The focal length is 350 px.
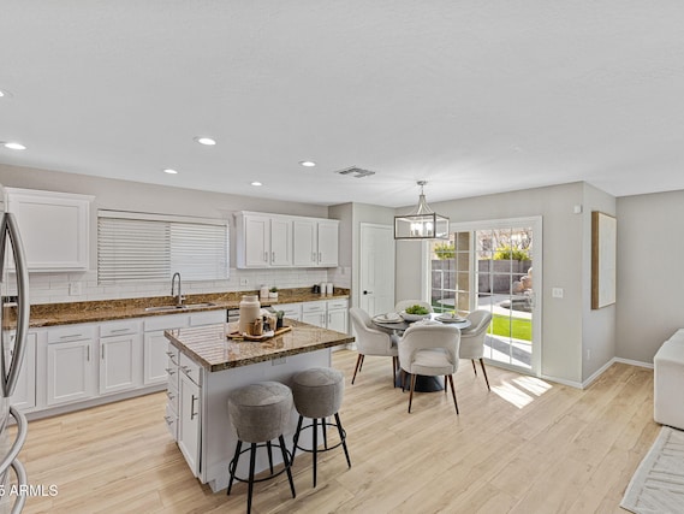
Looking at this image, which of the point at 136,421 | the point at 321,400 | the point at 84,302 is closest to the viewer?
the point at 321,400

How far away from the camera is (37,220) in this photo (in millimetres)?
3607

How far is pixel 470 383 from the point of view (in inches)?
165

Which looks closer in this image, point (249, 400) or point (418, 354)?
point (249, 400)

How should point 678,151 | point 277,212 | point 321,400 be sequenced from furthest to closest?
point 277,212 > point 678,151 > point 321,400

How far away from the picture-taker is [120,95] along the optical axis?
6.84 ft

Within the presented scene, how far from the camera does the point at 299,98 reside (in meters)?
2.08

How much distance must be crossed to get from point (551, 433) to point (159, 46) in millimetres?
3908

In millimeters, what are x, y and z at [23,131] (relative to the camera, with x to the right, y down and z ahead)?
(-2367, -932, 2718)

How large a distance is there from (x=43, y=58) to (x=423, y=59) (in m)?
1.79

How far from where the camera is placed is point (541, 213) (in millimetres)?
4359

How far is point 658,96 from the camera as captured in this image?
76.2 inches

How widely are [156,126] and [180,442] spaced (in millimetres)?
2326

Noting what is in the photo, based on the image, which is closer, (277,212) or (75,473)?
(75,473)

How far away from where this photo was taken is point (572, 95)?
1943mm

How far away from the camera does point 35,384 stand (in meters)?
3.40

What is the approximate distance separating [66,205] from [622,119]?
4960mm

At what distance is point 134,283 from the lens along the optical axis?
4.43 m

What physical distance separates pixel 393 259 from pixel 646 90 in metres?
4.67

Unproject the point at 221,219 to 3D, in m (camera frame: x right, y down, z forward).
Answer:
(-1.71, -0.53, 5.12)

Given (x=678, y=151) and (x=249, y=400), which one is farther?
(x=678, y=151)

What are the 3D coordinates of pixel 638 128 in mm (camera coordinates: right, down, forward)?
(2099, -907, 2391)

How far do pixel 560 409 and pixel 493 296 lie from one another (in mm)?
1705
